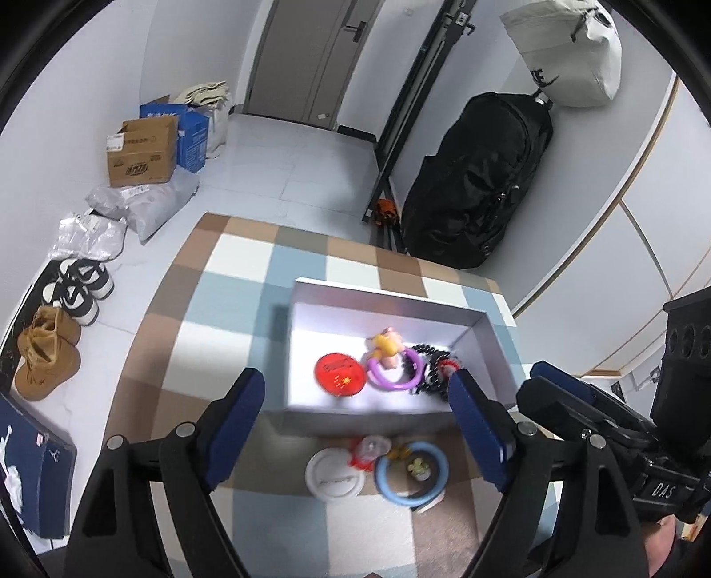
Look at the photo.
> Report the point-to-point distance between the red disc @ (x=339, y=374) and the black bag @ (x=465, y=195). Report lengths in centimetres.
42.3
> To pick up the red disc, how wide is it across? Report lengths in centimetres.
4.1
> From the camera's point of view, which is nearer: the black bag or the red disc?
red disc
